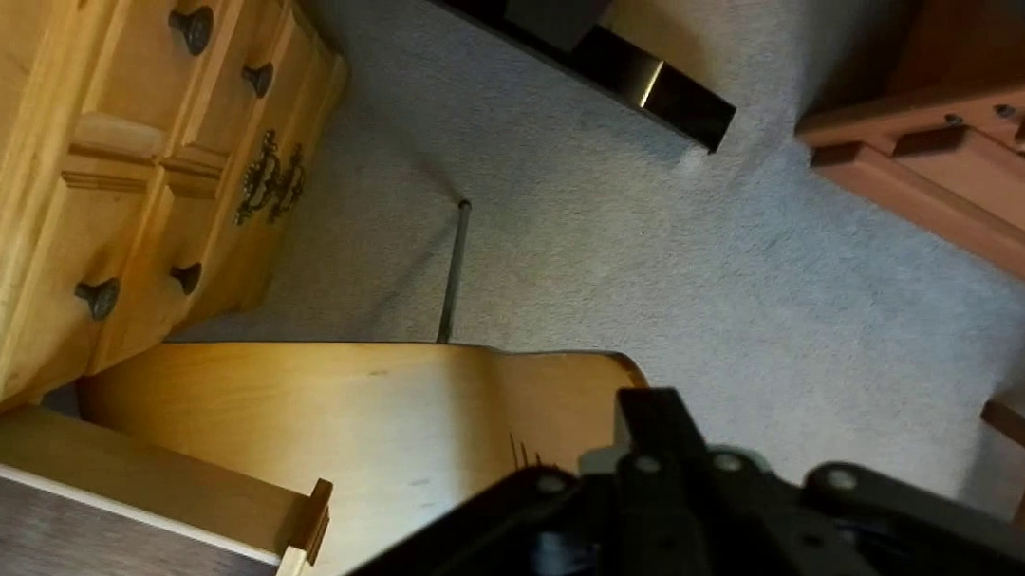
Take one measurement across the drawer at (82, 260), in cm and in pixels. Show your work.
True span ≈ 16.1 cm
Opposite edges: (42, 391), (113, 160)
Apparent span = √((113 - 42)² + (391 - 160)²) = 242 px
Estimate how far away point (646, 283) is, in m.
1.17
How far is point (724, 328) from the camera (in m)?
1.20
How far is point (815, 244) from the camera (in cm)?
119.2
